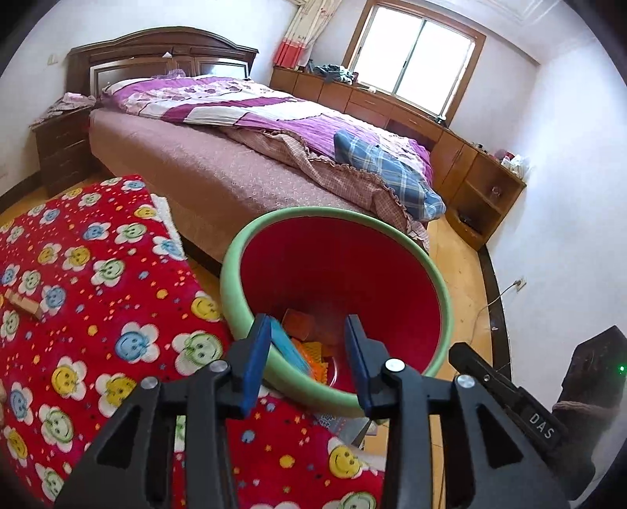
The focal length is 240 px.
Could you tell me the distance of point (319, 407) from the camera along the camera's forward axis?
0.477ft

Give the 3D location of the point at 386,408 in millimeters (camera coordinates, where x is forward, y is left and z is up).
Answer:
(63, -24, -48)

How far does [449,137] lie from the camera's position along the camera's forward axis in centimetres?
203.1

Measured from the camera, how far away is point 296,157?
2.060 feet

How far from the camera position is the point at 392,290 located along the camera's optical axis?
1.043 ft

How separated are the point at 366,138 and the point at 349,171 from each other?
29.68 inches

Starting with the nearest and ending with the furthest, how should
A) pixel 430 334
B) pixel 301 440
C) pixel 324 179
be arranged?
pixel 301 440
pixel 430 334
pixel 324 179

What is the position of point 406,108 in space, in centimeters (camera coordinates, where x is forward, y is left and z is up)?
(216.4, -107.6, 169.1)

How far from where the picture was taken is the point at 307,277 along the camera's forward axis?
1.165 ft

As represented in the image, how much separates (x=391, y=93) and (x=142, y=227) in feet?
10.97

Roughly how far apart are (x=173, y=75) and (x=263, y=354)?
2241mm

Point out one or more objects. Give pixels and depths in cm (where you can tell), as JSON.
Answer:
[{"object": "tabletop", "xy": [118, 282], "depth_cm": 16.5}, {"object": "wood block", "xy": [22, 302]}, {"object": "bin", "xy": [442, 282], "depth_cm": 25.8}, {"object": "teal box", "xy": [292, 349]}]

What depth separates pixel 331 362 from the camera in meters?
0.39

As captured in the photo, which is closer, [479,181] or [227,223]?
[227,223]

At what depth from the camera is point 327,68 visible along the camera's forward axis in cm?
227.9

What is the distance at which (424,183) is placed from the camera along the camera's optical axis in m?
0.71

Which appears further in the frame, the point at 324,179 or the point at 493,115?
the point at 493,115

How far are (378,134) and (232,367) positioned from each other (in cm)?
171.8
